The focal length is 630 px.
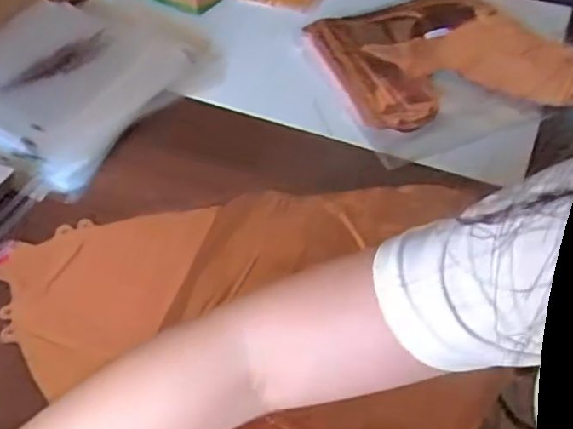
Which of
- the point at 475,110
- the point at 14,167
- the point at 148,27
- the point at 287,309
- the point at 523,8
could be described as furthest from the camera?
the point at 523,8

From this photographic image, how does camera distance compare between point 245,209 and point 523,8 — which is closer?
point 245,209

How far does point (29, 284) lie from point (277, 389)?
27.4cm

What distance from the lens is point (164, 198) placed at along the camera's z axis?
0.582 meters

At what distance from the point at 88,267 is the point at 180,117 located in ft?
0.628

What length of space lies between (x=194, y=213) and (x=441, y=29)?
0.426 metres

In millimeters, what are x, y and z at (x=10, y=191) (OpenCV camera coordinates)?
(-261, -21, 585)

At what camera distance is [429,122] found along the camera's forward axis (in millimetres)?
645

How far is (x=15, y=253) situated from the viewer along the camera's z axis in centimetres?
53.9

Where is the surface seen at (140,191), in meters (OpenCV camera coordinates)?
(-0.136, -0.021, 0.579)

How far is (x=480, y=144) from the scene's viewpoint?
0.634 m

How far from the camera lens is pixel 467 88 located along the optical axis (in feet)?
2.280

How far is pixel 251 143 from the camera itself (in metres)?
0.630

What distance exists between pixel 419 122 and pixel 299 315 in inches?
14.35

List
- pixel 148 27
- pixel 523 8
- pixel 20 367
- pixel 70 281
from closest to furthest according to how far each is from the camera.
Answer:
1. pixel 20 367
2. pixel 70 281
3. pixel 148 27
4. pixel 523 8

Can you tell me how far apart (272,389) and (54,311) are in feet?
0.785

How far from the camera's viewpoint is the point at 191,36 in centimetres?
75.3

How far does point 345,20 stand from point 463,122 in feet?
0.724

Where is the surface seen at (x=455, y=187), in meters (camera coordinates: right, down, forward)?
(0.162, -0.026, 0.606)

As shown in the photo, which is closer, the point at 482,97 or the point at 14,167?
the point at 14,167

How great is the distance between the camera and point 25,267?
529mm

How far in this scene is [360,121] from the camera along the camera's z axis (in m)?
0.657
